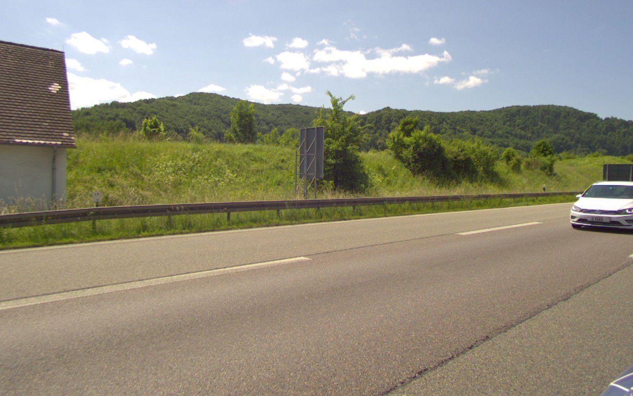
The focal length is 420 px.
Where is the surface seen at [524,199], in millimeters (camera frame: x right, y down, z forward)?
(13474, 43, 28209)

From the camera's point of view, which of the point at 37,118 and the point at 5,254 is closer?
the point at 5,254

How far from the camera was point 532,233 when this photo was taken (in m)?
12.2

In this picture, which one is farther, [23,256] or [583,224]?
[583,224]

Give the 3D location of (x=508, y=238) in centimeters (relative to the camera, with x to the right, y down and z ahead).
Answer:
(493, 99, 1117)

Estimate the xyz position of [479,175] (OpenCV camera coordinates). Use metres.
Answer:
(13.01, -1.75, 34.42)

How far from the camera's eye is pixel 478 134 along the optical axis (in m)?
36.9

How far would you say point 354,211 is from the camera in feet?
55.6

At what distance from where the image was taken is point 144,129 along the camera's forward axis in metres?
33.8

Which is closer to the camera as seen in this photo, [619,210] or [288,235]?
[288,235]

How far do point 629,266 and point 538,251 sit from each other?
1647 mm

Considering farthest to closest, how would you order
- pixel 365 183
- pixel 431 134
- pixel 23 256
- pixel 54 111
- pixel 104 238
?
pixel 431 134 → pixel 365 183 → pixel 54 111 → pixel 104 238 → pixel 23 256

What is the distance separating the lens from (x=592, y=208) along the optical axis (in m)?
13.7

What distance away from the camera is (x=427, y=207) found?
20.0 m

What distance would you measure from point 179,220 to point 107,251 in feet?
11.1

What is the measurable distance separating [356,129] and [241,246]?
16.9 metres

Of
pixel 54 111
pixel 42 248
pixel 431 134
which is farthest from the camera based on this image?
pixel 431 134

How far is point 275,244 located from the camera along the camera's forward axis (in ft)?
31.0

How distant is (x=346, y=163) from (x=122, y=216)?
49.3 feet

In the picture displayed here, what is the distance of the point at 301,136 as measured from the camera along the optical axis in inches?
688

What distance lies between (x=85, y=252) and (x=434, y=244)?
7511 millimetres

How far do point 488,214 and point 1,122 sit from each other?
19.4 meters

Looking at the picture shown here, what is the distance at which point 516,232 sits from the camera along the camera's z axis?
486 inches
